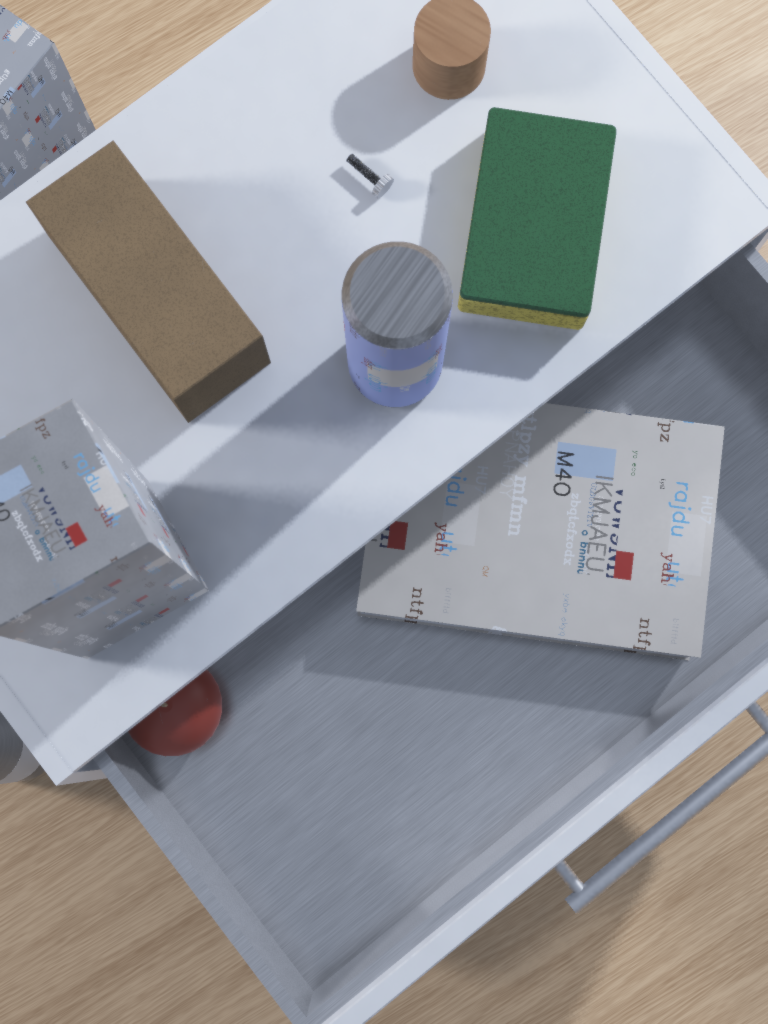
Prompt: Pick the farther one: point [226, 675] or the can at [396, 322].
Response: point [226, 675]

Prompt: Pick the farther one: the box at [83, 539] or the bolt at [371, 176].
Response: the bolt

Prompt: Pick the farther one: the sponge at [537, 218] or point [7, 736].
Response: point [7, 736]

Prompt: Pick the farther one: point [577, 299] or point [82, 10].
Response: point [82, 10]

